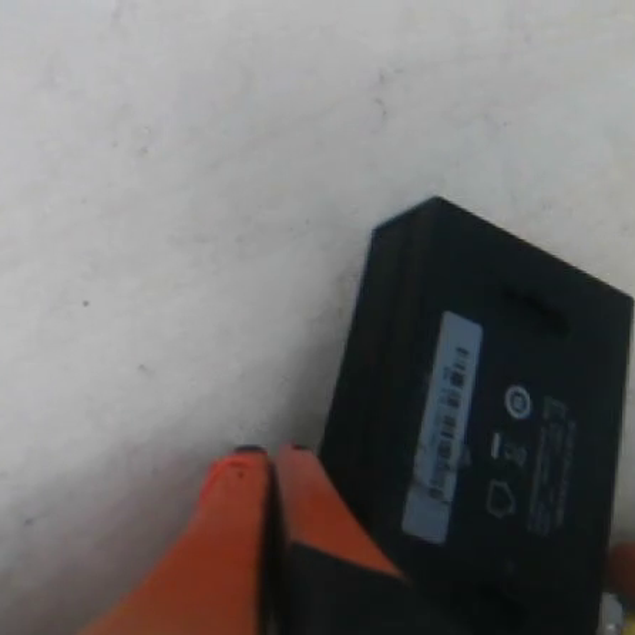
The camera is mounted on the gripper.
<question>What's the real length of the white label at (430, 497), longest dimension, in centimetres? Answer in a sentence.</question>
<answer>It's 3.8cm long.</answer>
